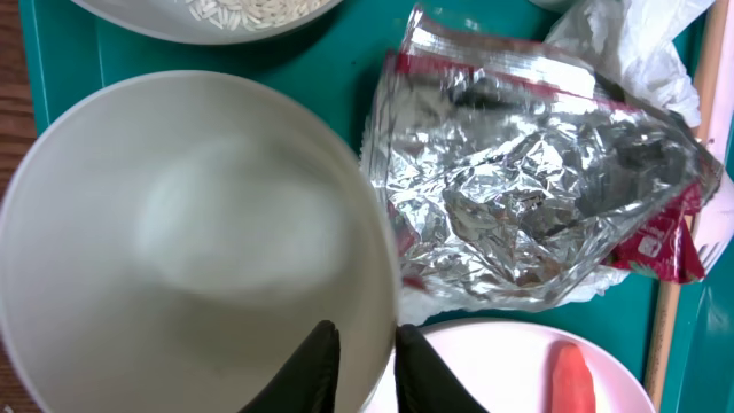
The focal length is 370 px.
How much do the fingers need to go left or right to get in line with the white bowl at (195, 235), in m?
0.066 meters to the left
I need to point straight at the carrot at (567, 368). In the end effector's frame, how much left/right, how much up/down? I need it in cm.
9.3 centimeters to the right, then 7.0 centimeters down
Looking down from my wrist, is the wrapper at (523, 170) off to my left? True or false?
False
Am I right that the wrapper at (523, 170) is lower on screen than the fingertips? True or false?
False
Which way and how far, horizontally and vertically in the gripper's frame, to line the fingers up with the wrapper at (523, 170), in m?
0.052 meters to the right, then 0.029 meters up
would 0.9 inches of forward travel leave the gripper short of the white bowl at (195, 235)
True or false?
True
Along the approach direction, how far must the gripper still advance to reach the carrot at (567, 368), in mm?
~51 millimeters
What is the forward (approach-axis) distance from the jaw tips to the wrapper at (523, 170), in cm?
~4.5 centimeters
